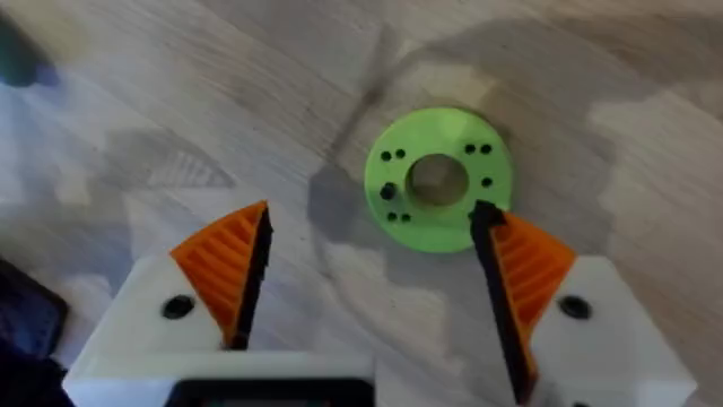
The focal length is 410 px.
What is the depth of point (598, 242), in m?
0.25
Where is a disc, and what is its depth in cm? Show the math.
Pixel: (437, 131)
Opposite edges: (386, 230), (491, 125)
Size in pixels = sqrt((491 - 386)^2 + (230 - 125)^2) = 148 px
True size: about 8.8 cm
Depth = focal length * true size / size in pixels = 410 * 8.8 / 148 = 24.4 cm
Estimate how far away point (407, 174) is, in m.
0.25
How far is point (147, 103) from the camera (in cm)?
29.3
